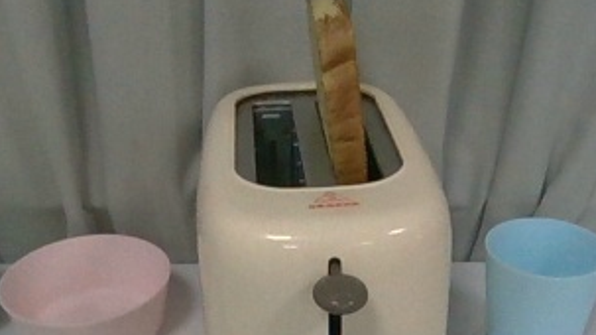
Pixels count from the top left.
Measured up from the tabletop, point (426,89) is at 16 centimetres.
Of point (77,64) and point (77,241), point (77,241) is lower.
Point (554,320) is 5 centimetres above the tabletop.
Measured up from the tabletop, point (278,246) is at 15 centimetres.
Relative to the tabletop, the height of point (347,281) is 14 centimetres.
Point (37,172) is 9 centimetres above the tabletop.
